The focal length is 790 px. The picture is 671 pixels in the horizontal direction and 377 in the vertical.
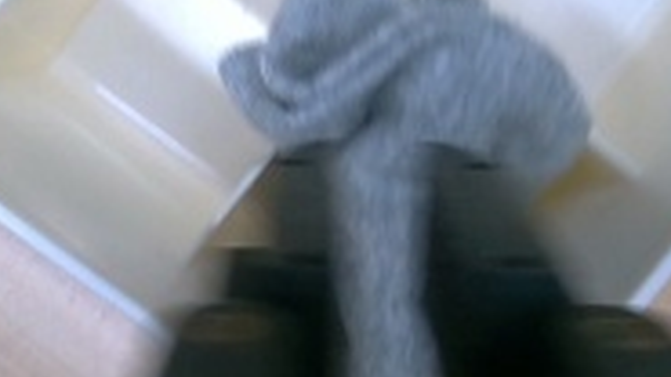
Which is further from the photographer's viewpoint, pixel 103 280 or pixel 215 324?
pixel 103 280

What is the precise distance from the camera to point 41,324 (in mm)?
203

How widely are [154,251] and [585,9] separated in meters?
0.116

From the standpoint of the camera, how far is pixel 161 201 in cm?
17.3

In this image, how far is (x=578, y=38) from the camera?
190mm

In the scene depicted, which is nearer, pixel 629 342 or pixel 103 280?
pixel 629 342

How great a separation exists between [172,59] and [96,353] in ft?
0.259

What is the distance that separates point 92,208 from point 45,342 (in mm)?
80

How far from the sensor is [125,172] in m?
0.172

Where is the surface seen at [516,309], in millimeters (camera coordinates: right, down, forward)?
(18, 12, 78)

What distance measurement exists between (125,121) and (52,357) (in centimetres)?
6.7

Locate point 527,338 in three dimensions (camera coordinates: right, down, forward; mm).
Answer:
(19, 15, 79)

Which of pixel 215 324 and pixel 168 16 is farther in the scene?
pixel 168 16

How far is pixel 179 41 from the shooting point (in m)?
0.190

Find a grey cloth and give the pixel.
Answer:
(397, 110)

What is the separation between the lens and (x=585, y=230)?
151 mm

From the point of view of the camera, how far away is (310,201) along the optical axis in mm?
89

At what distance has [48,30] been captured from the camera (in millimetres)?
175
